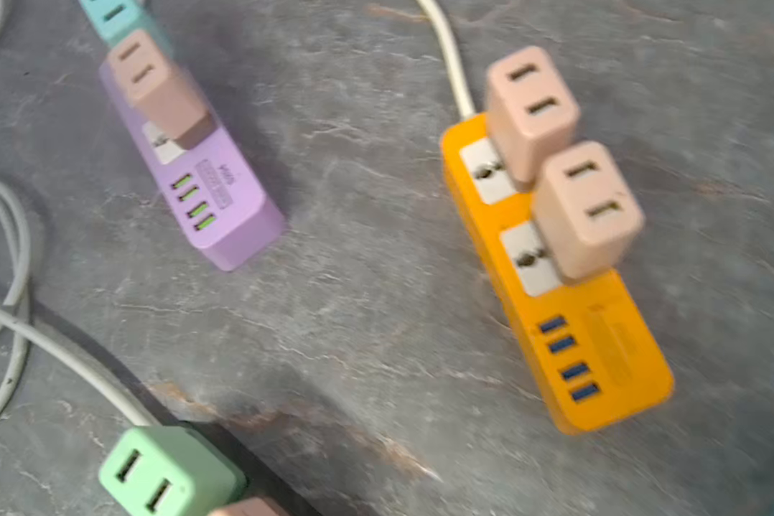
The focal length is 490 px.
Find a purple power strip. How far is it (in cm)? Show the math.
Position in the image: (243, 227)
Opposite edges: (152, 177), (225, 130)
Span in the image = √((225 - 152)² + (177 - 130)²) = 87 px
Real span ≈ 5.1 cm
Distance from the camera = focal length · real span / span in the image = 490 · 5.1 / 87 = 28.7 cm
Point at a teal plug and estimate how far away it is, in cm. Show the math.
Position in the image: (114, 11)
Opposite edges: (104, 42), (145, 10)
Span in the image = √((145 - 104)² + (42 - 10)²) = 52 px
Real span ≈ 2.7 cm
Distance from the camera = focal length · real span / span in the image = 490 · 2.7 / 52 = 25.4 cm
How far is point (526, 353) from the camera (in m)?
0.24
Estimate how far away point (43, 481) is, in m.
0.28
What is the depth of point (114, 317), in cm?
30.3
